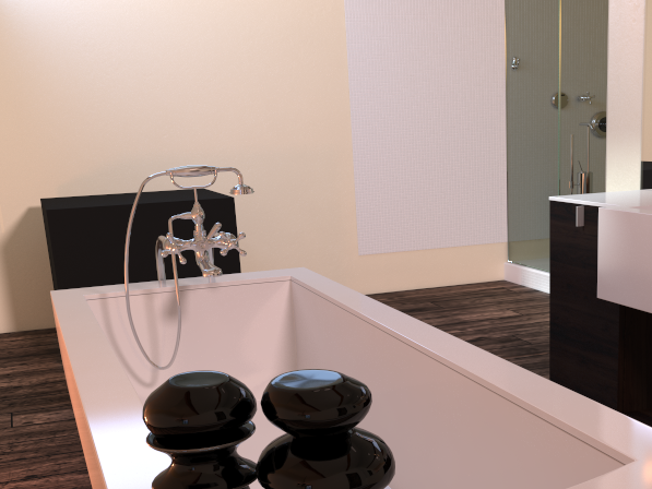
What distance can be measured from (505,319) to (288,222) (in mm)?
1533

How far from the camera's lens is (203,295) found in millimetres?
2979

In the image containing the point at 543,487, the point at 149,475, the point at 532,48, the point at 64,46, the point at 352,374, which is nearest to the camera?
the point at 149,475

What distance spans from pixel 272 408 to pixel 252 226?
5.01m

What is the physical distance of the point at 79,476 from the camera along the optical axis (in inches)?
127

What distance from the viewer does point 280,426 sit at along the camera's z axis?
1020 millimetres

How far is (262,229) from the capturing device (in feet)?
19.8

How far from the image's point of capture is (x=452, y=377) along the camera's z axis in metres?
1.88

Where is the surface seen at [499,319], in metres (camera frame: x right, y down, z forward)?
(0.96, 0.41, 5.32)

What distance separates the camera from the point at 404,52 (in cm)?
617

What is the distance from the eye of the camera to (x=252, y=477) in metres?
1.07

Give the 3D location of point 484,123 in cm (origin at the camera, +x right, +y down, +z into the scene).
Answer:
(103, -78, 638)

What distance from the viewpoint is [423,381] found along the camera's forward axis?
2.04 metres

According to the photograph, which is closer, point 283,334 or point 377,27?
point 283,334

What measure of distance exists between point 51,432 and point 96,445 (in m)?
2.36

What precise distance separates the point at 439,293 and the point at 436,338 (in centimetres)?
415

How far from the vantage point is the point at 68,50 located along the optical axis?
559 centimetres

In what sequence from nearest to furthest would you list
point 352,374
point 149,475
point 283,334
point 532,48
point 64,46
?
point 149,475, point 352,374, point 283,334, point 64,46, point 532,48

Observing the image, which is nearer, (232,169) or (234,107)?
(232,169)

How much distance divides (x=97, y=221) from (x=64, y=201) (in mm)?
486

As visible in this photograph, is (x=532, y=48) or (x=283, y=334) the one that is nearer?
(x=283, y=334)

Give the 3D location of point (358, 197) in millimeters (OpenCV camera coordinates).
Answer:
(209, -296, 6177)

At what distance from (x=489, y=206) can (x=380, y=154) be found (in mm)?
852
